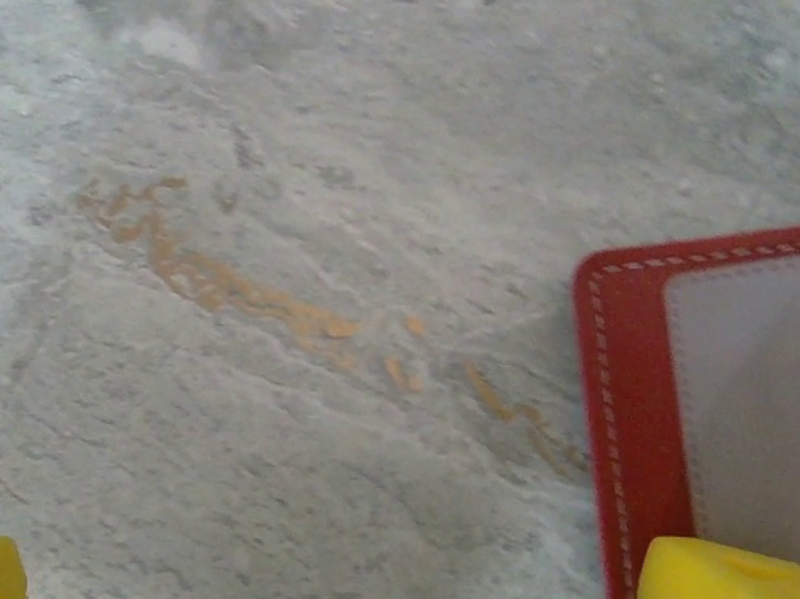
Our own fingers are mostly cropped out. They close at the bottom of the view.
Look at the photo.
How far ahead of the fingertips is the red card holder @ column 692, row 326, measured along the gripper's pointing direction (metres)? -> The forward distance from the fingertips along the gripper's pointing direction to the red card holder is 0.026 meters.
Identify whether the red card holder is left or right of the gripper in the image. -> To grasp the red card holder, the jaws have to slide right.
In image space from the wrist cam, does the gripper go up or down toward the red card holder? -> Per the wrist feed, pointing the jaws at the red card holder needs a move up.
